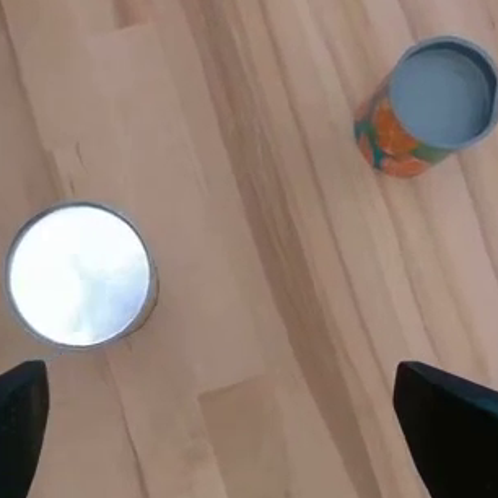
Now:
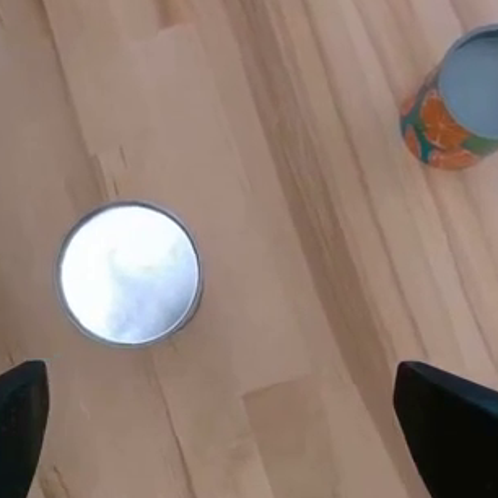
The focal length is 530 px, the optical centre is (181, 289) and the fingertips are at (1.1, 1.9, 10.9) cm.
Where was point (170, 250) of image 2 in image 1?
[122, 251]
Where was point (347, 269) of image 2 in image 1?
[301, 271]
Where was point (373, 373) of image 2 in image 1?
[325, 373]
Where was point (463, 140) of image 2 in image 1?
[412, 149]
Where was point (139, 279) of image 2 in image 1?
[91, 280]
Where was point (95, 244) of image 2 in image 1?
[45, 245]
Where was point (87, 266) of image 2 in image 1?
[37, 266]
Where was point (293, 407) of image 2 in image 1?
[249, 408]
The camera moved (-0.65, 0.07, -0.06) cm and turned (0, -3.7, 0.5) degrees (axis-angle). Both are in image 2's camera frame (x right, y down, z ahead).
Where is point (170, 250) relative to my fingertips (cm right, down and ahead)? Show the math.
Match in image 1: (122, 251)
Lens distortion: small
Corrected for the turn = (122, 251) rotated by (0, 3.7, -0.5) degrees = (156, 252)
Parallax in x = 156 - 170 = -14 px
Pixels from centre = 156 - 181 = -25 px
Depth = (focal length * move right - pixels from centre * move ahead) / parallax = (530 * (-0.65) - (-25) * (-0.06)) / (-14) = (-344.5 - 1.5) / (-14) = -346 / (-14) = 24.7 cm
Right of the camera = (x - centre x) * depth / focal length = (170 - 181) * 24.7 / 530 = -0.5 cm
Down from the camera = (y - centre y) * depth / focal length = (250 - 289) * 24.7 / 530 = -1.8 cm
From the fingertips = (right, down, depth) - fingertips = (-0.5, -1.8, 24.7) - (1.1, 1.9, 10.9) = (-1.6, -3.7, 13.8) cm
Between the fingers? no
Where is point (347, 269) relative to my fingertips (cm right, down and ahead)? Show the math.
Match in image 1: (301, 271)
Lens distortion: small
Corrected for the turn = (301, 271) rotated by (0, 3.7, -0.5) degrees = (337, 269)
Parallax in x = 337 - 347 = -10 px
Pixels from centre = 337 - 181 = 156 px
Depth = (focal length * move right - pixels from centre * move ahead) / parallax = (530 * (-0.65) - 156 * (-0.06)) / (-10) = (-344.5 - (-9.36)) / (-10) = -335.14 / (-10) = 33.5 cm
Right of the camera = (x - centre x) * depth / focal length = (347 - 181) * 33.5 / 530 = 10.5 cm
Down from the camera = (y - centre y) * depth / focal length = (269 - 289) * 33.5 / 530 = -1.3 cm
From the fingertips = (right, down, depth) - fingertips = (10.5, -1.3, 33.5) - (1.1, 1.9, 10.9) = (9.4, -3.2, 22.6) cm
Between the fingers? no
